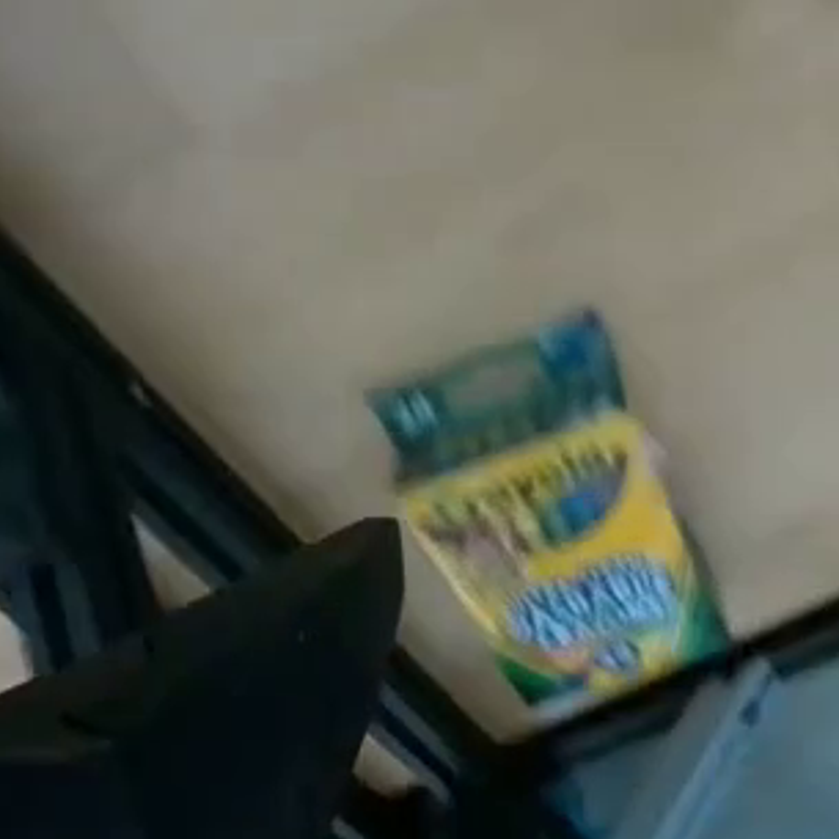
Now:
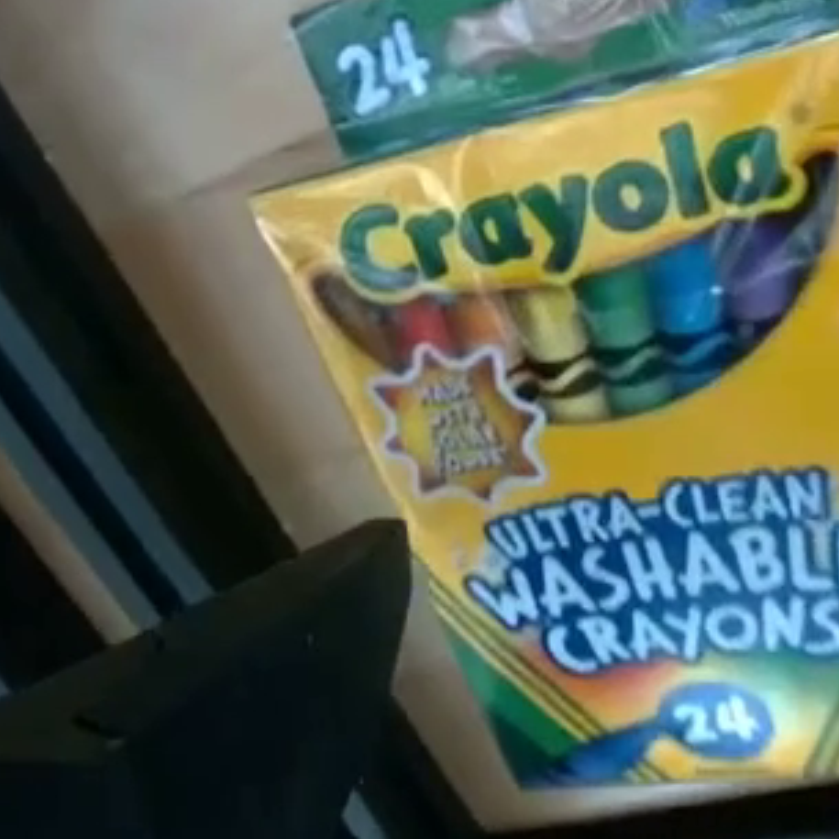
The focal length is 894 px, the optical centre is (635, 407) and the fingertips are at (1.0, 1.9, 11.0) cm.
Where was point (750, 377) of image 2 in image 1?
[607, 526]
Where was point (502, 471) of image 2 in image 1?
[509, 578]
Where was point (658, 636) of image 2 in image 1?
[585, 628]
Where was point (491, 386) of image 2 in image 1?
[502, 548]
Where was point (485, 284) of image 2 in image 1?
[494, 514]
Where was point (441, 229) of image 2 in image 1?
[474, 500]
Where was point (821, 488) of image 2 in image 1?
[641, 557]
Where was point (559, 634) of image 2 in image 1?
[543, 637]
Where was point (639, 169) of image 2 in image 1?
[552, 468]
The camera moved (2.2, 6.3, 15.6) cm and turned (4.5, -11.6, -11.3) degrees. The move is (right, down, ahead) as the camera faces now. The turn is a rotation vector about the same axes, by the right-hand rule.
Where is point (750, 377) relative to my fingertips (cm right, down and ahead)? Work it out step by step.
Match in image 1: (607, 526)
Lens distortion: small
Corrected for the turn = (607, 526) rotated by (-4.5, 11.6, 11.3) degrees = (759, 610)
Parallax in y = 610 - 377 = 233 px
Pixels from centre = 610 - 407 = 203 px
Depth = (focal length * move down - pixels from centre * move ahead) / parallax = (894 * 6.3 - 203 * 15.6) / 233 = (5632.2 - 3166.8) / 233 = 2465.4 / 233 = 10.6 cm
Right of the camera = (x - centre x) * depth / focal length = (750 - 635) * 10.6 / 894 = 1.4 cm
Down from the camera = (y - centre y) * depth / focal length = (377 - 407) * 10.6 / 894 = -0.4 cm
Offset = (right, down, depth) - fingertips = (1.4, -0.4, 10.6) - (1.0, 1.9, 11.0) = (0.4, -2.3, -0.4) cm
Between the fingers? no
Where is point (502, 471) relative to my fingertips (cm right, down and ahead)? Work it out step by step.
Match in image 1: (509, 578)
Lens distortion: small
Corrected for the turn = (509, 578) rotated by (-4.5, 11.6, 11.3) degrees = (651, 639)
Parallax in y = 639 - 471 = 168 px
Pixels from centre = 639 - 407 = 232 px
Depth = (focal length * move down - pixels from centre * move ahead) / parallax = (894 * 6.3 - 232 * 15.6) / 168 = (5632.2 - 3619.2) / 168 = 2013 / 168 = 12.0 cm
Right of the camera = (x - centre x) * depth / focal length = (502 - 635) * 12.0 / 894 = -1.8 cm
Down from the camera = (y - centre y) * depth / focal length = (471 - 407) * 12.0 / 894 = 0.9 cm
Offset = (right, down, depth) - fingertips = (-1.8, 0.9, 12.0) - (1.0, 1.9, 11.0) = (-2.8, -1.0, 1.0) cm
Between the fingers? maybe
